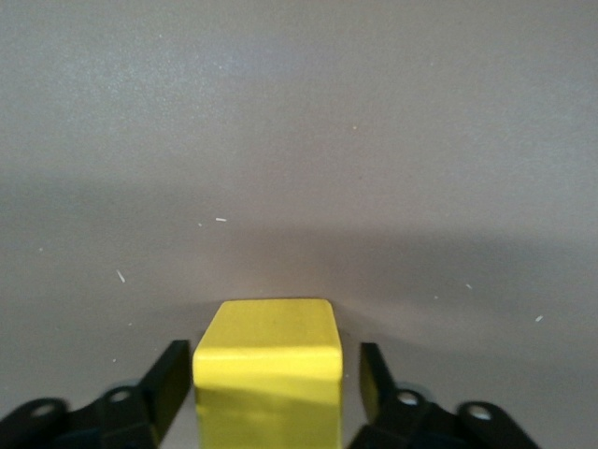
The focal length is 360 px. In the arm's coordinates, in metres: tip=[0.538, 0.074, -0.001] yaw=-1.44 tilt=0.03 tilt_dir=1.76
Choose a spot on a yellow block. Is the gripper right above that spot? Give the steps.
Yellow block: pixel (268, 354)
Going straight down, the gripper lands at: (277, 357)
Error right in the picture ≈ 0.001 m
Error up in the picture ≈ 0.023 m
Picture right, in the arm's axes = (cos(yaw), sin(yaw)) = (cos(-1.44), sin(-1.44)) = (0.130, -0.991)
Picture up, in the arm's axes = (-sin(yaw), cos(yaw)) = (0.991, 0.130)
Move = error right × picture right + error up × picture up = 0.001 × (0.130, -0.991) + 0.023 × (0.991, 0.130) = (0.023, 0.002) m
Goal = tip + move = (0.538, 0.074) + (0.023, 0.002) = (0.561, 0.076) m
Distance to move = √(0.023² + 0.002²) = 0.023 m
Lined up (within 0.02 m)? 0.023 ≥ 0.02, so no
